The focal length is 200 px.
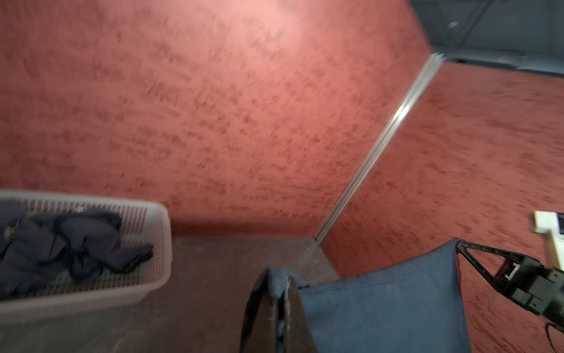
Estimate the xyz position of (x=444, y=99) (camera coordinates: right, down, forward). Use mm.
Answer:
(635, -271, 763)

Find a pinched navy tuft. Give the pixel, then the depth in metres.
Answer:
(275,282), 0.086 metres

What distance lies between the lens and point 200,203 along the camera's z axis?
67.6 cm

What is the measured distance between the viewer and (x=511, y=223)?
58.0 cm

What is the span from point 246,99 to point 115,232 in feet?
1.50

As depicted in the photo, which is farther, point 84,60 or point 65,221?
point 65,221

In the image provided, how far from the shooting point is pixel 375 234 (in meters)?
0.89

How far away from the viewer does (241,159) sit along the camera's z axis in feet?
2.14

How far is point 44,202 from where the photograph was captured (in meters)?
0.47

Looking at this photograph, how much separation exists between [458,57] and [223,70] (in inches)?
33.08

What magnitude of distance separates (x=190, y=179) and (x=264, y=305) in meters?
0.61

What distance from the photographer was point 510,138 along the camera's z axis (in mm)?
608

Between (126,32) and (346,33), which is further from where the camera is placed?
(346,33)

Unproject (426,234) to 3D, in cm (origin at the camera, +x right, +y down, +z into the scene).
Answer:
(54.8, 20.5, 73.8)

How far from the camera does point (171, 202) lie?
628mm

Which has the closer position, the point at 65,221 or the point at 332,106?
the point at 65,221

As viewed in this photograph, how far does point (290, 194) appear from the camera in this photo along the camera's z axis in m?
0.85

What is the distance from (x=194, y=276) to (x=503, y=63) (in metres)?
1.17
